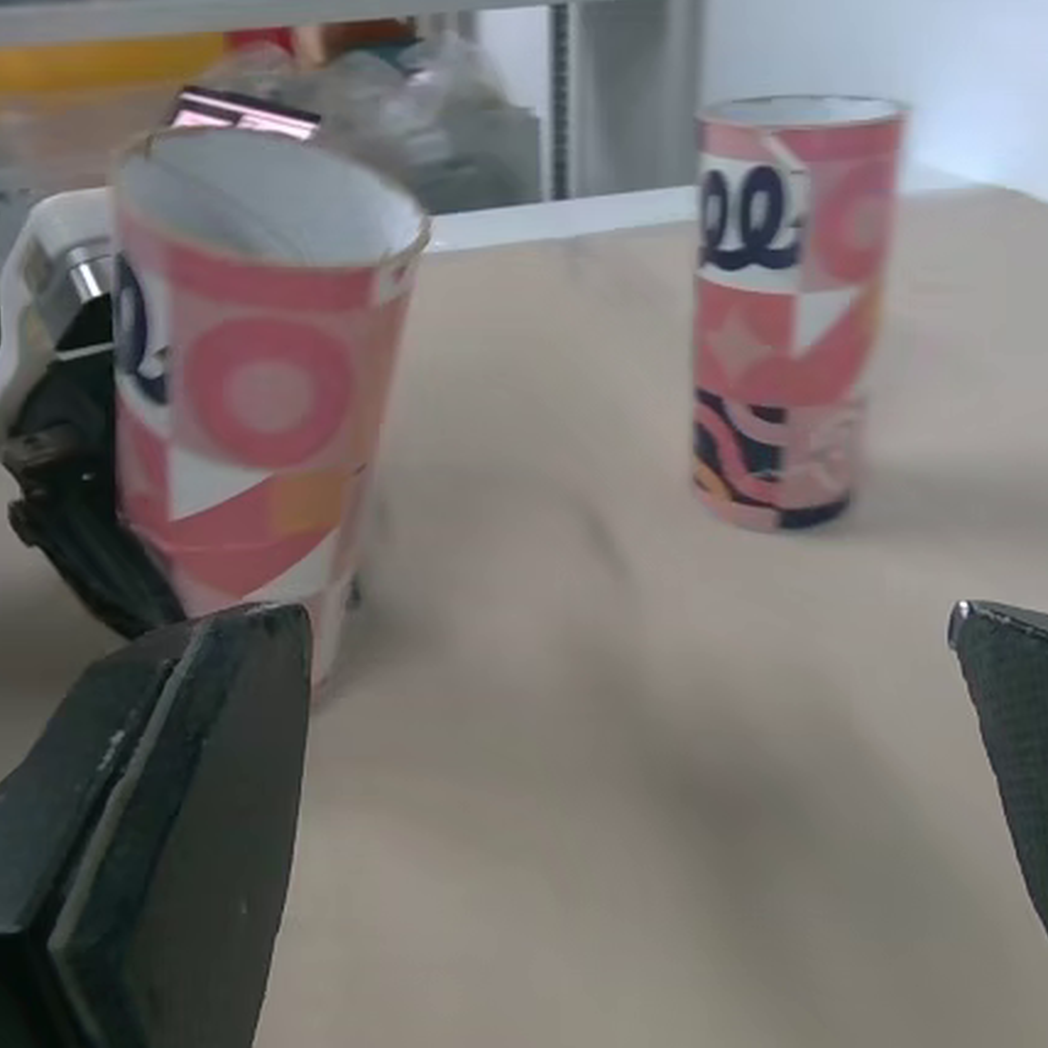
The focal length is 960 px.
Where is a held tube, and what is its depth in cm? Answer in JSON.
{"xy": [255, 422], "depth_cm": 22.3}
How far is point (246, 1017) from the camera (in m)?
0.07
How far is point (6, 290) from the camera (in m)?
0.28
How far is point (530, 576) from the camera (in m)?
0.34
